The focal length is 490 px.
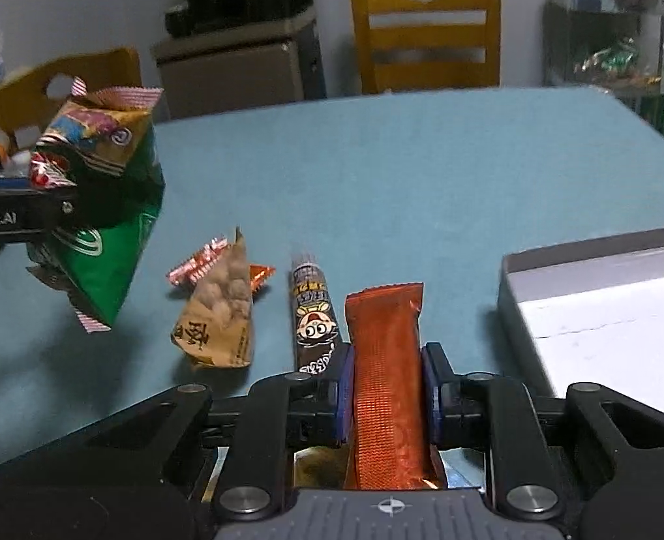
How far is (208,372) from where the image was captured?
297mm

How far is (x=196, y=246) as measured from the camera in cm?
42.2

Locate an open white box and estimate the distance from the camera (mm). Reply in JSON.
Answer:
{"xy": [629, 248], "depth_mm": 284}

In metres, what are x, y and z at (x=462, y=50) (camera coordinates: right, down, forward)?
(0.396, -0.683, 1.367)

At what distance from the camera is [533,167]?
17.52 inches

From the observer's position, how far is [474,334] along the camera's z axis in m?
0.284

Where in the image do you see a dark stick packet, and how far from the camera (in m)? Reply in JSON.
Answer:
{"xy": [315, 320], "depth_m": 0.300}

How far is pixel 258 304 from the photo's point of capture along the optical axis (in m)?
0.344

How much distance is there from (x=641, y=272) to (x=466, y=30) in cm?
118.2

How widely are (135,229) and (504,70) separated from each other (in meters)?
1.499

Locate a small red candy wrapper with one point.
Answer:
(197, 265)

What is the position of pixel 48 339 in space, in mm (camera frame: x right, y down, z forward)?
(-233, 59, 347)

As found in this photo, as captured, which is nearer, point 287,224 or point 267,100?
point 287,224

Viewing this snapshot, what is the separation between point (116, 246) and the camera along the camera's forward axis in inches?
9.92

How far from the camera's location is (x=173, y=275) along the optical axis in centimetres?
36.3

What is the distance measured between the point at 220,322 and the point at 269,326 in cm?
5.1

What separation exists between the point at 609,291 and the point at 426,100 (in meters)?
0.450

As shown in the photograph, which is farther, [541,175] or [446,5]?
[446,5]

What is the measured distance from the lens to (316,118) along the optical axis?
2.139 feet

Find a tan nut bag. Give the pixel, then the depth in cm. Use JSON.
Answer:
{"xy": [220, 313], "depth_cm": 28.0}

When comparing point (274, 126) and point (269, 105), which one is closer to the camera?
point (274, 126)

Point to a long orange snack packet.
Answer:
[383, 345]
